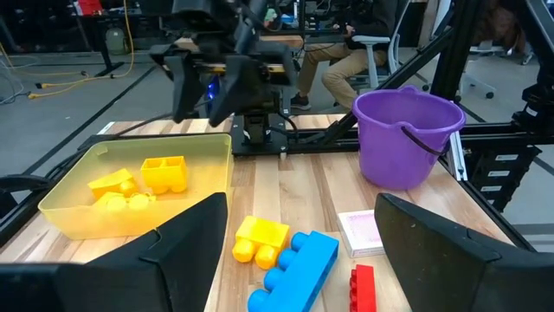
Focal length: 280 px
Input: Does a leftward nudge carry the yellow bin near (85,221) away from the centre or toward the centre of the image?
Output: away from the centre
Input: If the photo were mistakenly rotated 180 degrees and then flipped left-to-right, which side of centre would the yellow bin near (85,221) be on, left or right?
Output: left
